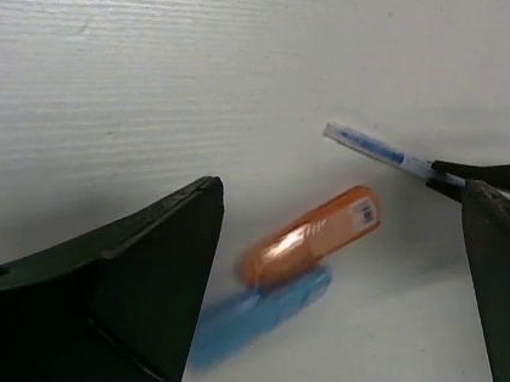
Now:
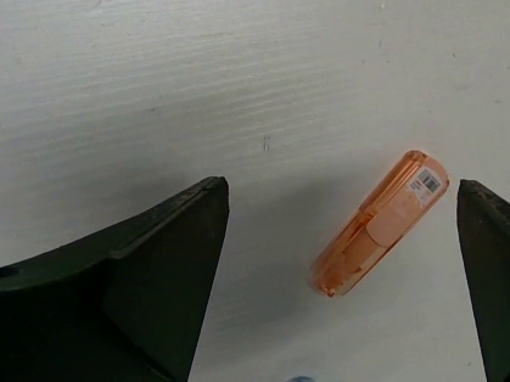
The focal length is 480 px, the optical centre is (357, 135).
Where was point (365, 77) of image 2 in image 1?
[302, 134]
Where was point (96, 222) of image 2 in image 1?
[28, 235]
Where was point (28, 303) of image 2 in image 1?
on the gripper
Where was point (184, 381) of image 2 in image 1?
on the gripper
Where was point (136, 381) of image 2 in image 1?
on the gripper
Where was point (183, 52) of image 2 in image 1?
[148, 87]
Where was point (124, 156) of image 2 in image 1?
[72, 173]
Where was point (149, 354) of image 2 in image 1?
on the gripper
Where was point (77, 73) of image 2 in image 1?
[45, 89]
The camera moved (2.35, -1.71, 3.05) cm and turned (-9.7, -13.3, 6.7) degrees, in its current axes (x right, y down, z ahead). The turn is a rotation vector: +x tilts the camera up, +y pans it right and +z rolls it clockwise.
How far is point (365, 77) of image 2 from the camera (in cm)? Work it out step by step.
Same point in image 1: (302, 134)
Lens distortion: small
Corrected for the turn = (302, 134) rotated by (9.7, 13.3, -6.7) degrees = (409, 52)
Parallax in x = 409 − 365 = 44 px
Pixels from centre = 409 − 357 = 52 px
Depth = (focal length × move right − pixels from centre × move ahead) / parallax = (480 × 2.35 − 52 × 3.05) / 44 = (1128 − 158.6) / 44 = 969.4 / 44 = 22.0 cm
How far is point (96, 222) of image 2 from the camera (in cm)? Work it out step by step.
Same point in image 1: (28, 235)
Lens distortion: too large to triangulate
Depth by eye ≈ 19.3 cm
